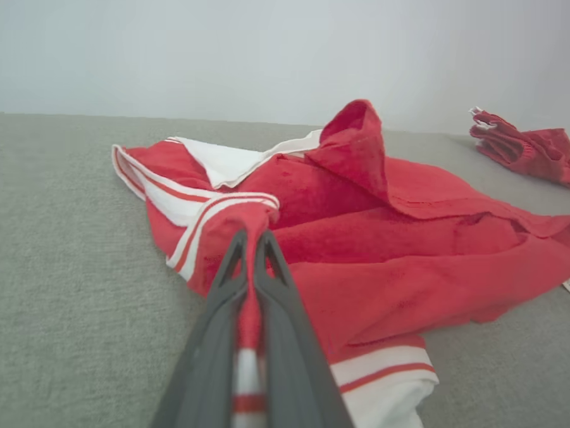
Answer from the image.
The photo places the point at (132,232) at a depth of 7.6 inches.
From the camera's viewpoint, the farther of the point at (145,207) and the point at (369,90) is the point at (369,90).
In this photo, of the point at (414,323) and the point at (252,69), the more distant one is the point at (252,69).
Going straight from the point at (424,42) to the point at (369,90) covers 5.2 inches.
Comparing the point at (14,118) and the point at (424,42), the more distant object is the point at (424,42).
